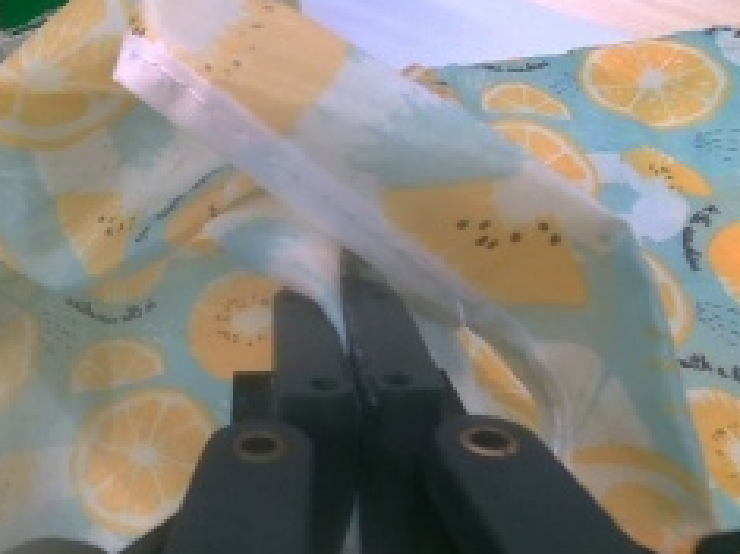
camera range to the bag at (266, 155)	4 inches.
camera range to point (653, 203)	10 inches.
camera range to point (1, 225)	6 inches.
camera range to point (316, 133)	4 inches.
